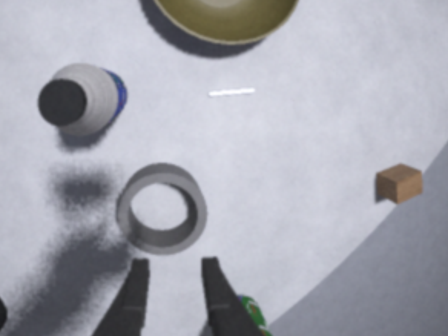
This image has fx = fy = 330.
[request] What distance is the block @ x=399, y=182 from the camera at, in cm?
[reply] 40.4 centimeters.
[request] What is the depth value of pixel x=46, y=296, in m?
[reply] 0.393 meters.
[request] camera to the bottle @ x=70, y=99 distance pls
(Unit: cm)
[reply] 18.1 centimeters.
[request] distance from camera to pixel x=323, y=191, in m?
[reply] 0.436 meters.
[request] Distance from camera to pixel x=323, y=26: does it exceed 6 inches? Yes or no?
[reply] Yes.
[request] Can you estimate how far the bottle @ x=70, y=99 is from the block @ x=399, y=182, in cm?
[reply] 40.3 centimeters.
